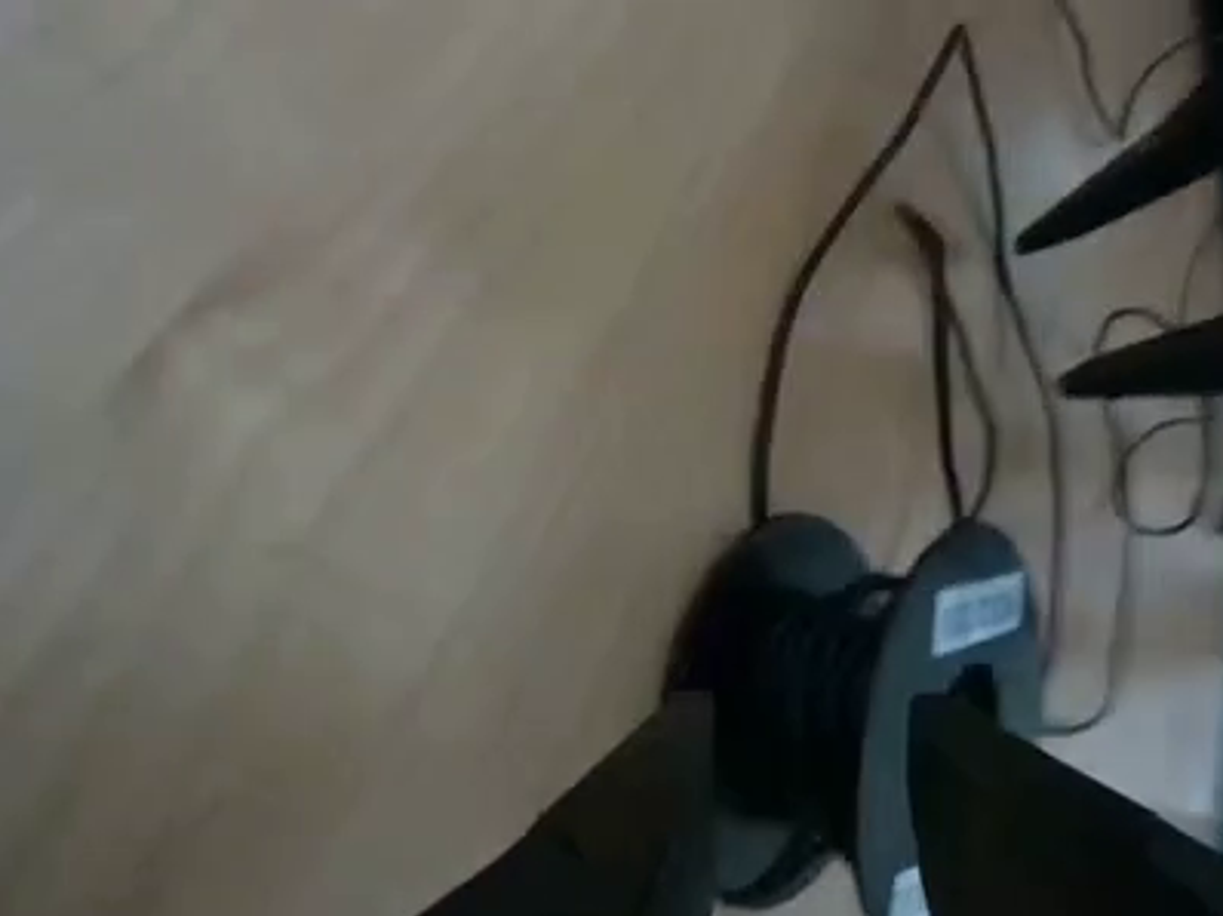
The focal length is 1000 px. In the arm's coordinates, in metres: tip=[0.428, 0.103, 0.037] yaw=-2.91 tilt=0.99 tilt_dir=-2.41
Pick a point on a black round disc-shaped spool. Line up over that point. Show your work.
Black round disc-shaped spool: at (794, 554)
Spot straight below the gripper: (580, 718)
Gap right in the image ≈ 0.051 m
Gap up in the image ≈ 0.024 m
Image right, in the arm's axes = (cos(yaw), sin(yaw)) = (cos(-2.91), sin(-2.91)) = (-0.973, -0.230)
Image up, in the arm's axes = (-sin(yaw), cos(yaw)) = (0.230, -0.973)
Move = gap right × image right + gap up × image up = 0.051 × (-0.973, -0.230) + 0.024 × (0.230, -0.973) = (-0.044, -0.035) m
New position = tip + move = (0.428, 0.103) + (-0.044, -0.035) = (0.384, 0.068) m
Distance to move = √((-0.044)² + (-0.035)²) = 0.056 m
Lined up before moving (within 0.02 m)? 0.056 ≥ 0.02, so no
